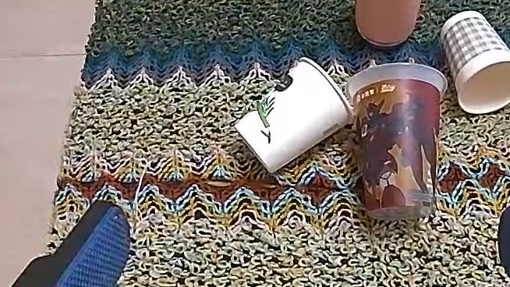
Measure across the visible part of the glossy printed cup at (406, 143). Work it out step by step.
True span ≈ 6.8 cm
Endpoints: (354, 143), (437, 143)
Span in the image = 437 − 354 = 83 px
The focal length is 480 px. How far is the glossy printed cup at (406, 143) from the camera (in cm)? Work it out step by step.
Distance = focal length × true span / span in the image = 480 × 6.8 / 83 = 39.3 cm
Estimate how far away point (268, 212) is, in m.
0.403
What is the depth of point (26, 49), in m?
1.330
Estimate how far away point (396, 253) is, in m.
0.380
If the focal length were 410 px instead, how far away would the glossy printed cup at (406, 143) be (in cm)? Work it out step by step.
Distance = focal length × true span / span in the image = 410 × 6.8 / 83 = 33.6 cm
